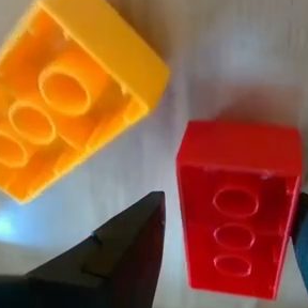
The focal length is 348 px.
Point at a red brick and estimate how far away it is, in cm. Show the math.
Location: (237, 216)
Edges: (181, 204), (294, 214)
Size in pixels = sqrt((294 - 181)^2 + (214 - 204)^2) = 113 px
Real size ≈ 3.1 cm
Distance from the camera = focal length * real size / size in pixels = 348 * 3.1 / 113 = 9.5 cm
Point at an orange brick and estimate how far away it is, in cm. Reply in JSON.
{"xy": [55, 88], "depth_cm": 8.1}
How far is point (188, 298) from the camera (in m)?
0.181
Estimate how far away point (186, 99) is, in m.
0.103
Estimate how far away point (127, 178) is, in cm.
12.9
